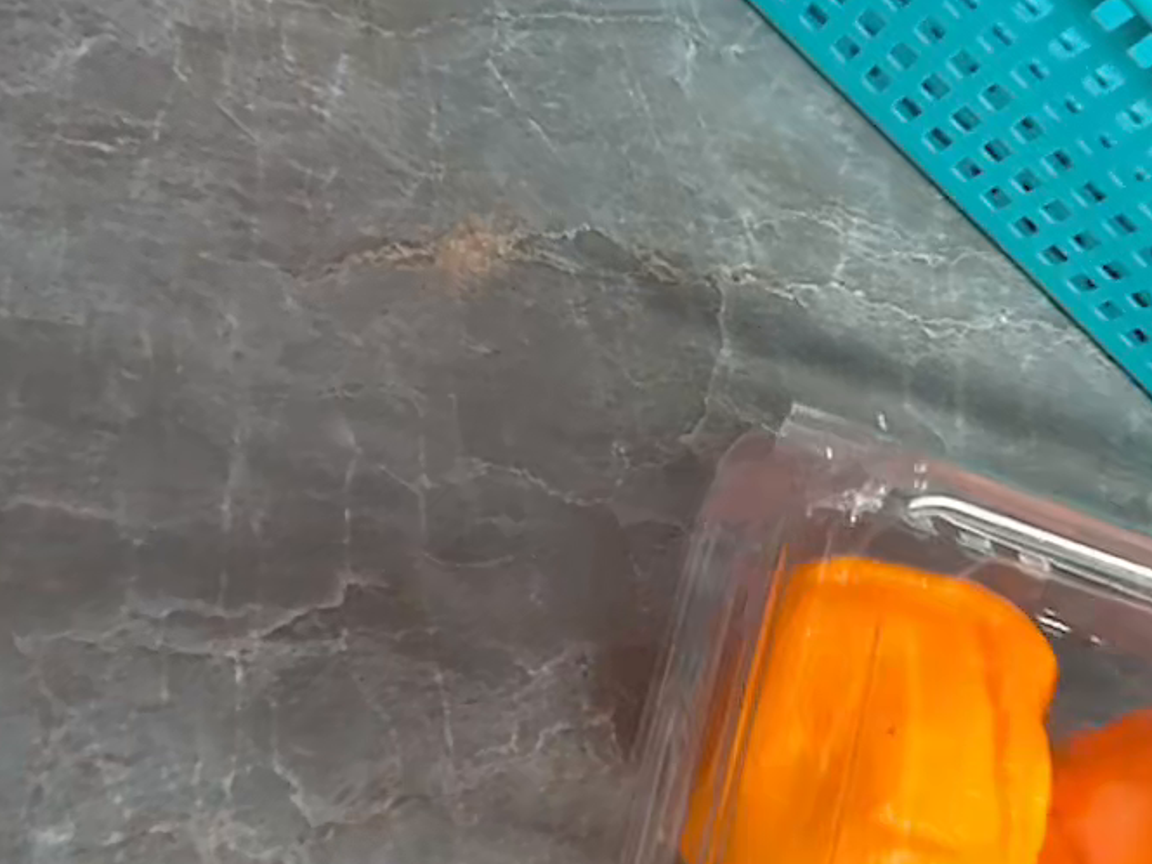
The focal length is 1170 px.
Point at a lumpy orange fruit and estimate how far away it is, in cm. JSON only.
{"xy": [866, 816], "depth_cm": 19.4}
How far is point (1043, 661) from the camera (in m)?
0.21
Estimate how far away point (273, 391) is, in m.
0.23
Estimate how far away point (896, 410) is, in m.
0.30
